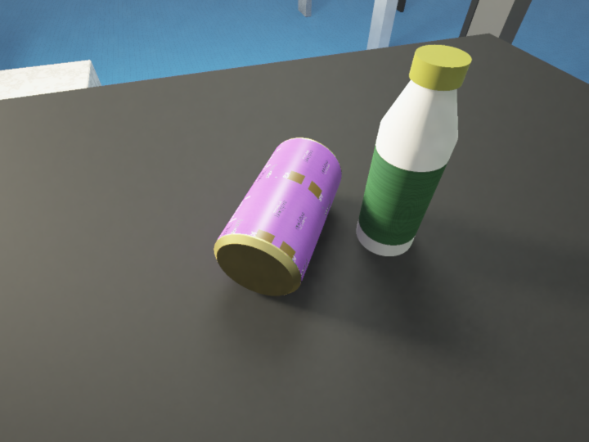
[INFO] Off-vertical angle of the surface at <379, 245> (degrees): 1
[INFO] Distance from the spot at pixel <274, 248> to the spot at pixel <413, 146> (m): 0.106
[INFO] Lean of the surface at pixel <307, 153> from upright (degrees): 80
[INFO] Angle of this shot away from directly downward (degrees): 42
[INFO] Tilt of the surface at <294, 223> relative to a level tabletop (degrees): 36
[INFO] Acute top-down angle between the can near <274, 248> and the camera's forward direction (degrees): 18
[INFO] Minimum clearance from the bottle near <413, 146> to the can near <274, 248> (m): 0.024
